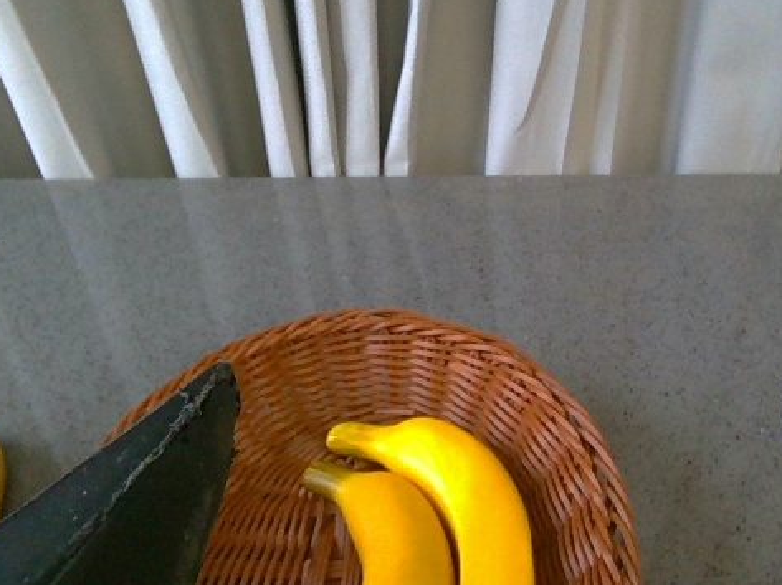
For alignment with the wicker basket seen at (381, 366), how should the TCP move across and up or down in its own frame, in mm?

Left by 51mm, down by 179mm

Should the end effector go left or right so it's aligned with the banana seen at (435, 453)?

Left

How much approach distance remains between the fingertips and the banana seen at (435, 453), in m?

0.145m

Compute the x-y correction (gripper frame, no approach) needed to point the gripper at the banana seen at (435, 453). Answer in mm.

Left by 19mm, down by 178mm

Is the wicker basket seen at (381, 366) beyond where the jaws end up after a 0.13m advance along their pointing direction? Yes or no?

Yes

